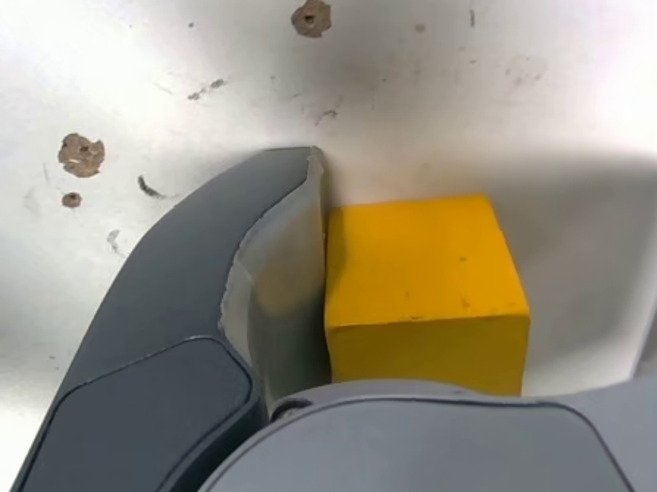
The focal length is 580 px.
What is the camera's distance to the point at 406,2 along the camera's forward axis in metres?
0.113

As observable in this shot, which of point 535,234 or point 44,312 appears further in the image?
point 44,312

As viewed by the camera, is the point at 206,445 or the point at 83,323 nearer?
the point at 206,445

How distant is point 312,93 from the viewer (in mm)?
125

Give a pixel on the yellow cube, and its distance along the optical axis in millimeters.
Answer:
(425, 272), 120 millimeters

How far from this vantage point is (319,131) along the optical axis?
13.1cm

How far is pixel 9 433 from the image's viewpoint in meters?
0.209

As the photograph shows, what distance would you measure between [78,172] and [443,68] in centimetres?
9.0

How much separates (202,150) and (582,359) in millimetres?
129

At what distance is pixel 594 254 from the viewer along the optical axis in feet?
0.500

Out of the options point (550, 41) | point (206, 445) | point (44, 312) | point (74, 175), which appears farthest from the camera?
point (44, 312)

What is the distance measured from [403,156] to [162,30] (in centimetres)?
6.0

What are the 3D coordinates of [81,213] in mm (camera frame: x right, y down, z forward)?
(-64, -8, 146)

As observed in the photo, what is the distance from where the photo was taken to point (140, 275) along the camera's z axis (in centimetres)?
8.8

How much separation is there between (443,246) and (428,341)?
0.074 ft

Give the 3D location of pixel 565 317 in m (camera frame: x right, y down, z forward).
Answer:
(0.068, 0.020, 0.167)

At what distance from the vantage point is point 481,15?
114mm

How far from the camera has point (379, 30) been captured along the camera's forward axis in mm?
116
